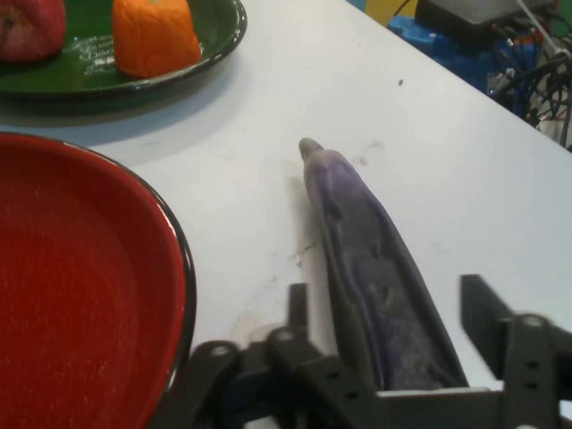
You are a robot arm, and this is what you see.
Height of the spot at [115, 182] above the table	0.032 m
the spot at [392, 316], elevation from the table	0.025 m
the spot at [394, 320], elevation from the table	0.025 m
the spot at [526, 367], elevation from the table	0.102 m
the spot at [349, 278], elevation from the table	0.025 m
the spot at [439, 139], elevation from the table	0.000 m
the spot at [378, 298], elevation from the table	0.026 m
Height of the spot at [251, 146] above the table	0.000 m
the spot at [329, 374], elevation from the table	0.097 m
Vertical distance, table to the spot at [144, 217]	0.030 m
